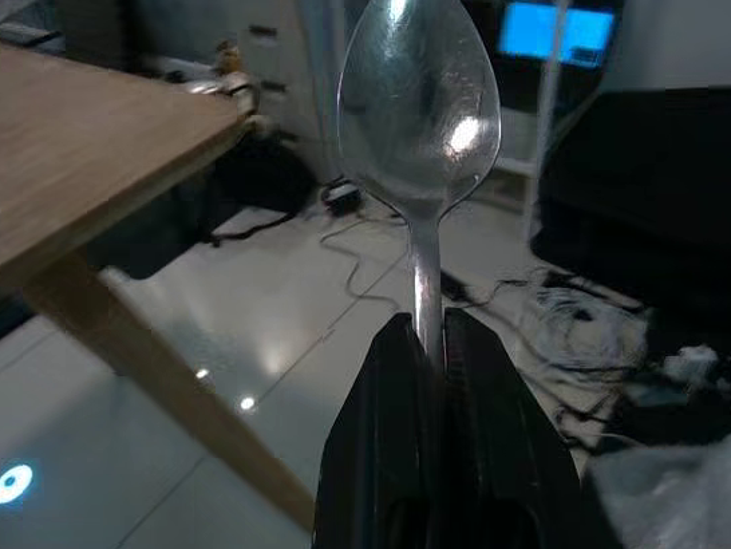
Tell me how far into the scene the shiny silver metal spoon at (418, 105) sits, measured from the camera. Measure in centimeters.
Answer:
12.6
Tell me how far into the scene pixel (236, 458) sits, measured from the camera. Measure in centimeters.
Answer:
57.3
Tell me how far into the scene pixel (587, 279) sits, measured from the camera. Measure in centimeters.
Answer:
114.0
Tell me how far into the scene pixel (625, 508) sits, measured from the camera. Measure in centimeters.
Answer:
77.1
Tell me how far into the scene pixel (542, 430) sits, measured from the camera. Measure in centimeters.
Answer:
7.5
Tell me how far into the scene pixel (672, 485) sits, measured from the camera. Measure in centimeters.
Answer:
75.7
